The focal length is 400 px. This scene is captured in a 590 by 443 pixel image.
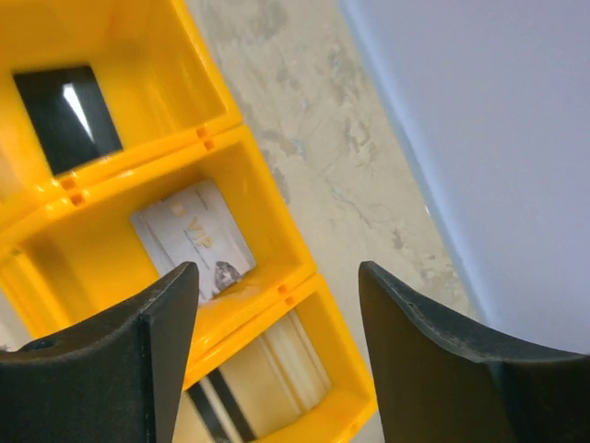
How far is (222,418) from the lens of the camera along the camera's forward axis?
0.310m

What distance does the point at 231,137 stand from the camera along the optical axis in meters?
0.276

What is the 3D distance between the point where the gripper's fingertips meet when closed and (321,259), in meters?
0.251

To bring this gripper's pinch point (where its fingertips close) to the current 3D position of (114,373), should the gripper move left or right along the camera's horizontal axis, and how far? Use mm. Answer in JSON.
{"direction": "left", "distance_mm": 27}

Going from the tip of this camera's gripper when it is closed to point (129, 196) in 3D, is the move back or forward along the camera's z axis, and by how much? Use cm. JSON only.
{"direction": "forward", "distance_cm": 13.2}

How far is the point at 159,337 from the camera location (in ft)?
0.320

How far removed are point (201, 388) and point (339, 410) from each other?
109mm

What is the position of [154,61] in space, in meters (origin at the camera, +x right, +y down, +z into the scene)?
(-0.111, -0.126, 0.313)

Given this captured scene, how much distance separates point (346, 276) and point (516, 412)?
358mm

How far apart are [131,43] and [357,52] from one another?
0.265 metres

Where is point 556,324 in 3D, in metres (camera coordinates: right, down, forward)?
(0.320, 0.126, 0.494)

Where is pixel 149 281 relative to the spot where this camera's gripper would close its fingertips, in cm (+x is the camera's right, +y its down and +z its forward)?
(-10.6, 2.8, 15.5)

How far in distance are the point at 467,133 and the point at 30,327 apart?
458mm

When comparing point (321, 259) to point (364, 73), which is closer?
point (321, 259)

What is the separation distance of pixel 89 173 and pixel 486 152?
41.4cm

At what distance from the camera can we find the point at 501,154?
450 mm

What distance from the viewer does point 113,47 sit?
0.304 meters

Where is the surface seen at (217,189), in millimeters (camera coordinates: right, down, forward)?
(-65, -26, 333)

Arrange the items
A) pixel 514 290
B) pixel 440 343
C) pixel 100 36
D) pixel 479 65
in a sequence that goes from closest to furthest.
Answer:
pixel 440 343 → pixel 100 36 → pixel 479 65 → pixel 514 290

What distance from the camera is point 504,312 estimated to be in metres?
0.535

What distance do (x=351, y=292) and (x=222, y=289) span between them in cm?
14.7

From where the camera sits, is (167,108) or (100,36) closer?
(100,36)

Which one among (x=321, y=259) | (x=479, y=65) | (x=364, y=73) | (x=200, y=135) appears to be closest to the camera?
(x=200, y=135)

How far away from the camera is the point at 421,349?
0.272 feet

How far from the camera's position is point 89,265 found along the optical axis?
0.927ft

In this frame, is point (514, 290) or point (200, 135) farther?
point (514, 290)

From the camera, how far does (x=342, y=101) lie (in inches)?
17.57
